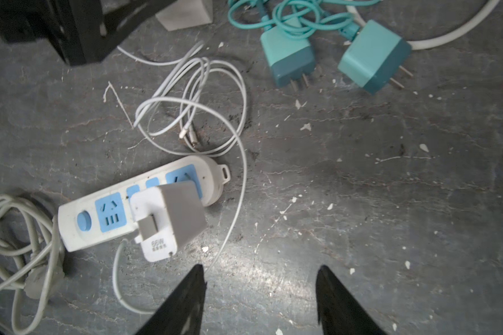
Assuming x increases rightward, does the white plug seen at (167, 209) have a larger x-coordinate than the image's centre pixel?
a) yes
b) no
b) no

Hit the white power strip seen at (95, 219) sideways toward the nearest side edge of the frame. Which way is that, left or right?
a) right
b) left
b) left

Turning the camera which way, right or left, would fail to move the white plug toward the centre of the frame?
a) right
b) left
a) right

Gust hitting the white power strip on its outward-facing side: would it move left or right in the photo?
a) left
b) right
b) right

